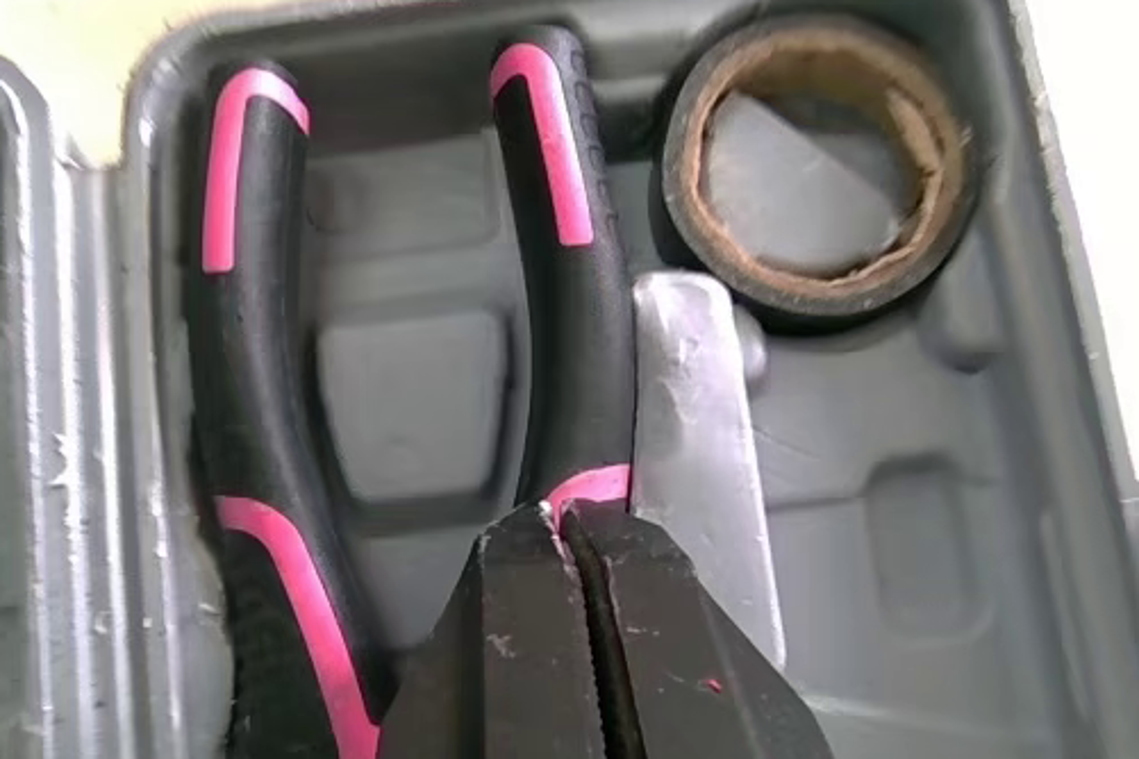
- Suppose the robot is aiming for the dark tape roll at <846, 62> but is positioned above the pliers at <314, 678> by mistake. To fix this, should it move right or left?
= right
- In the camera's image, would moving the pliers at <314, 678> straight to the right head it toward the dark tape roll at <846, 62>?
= yes
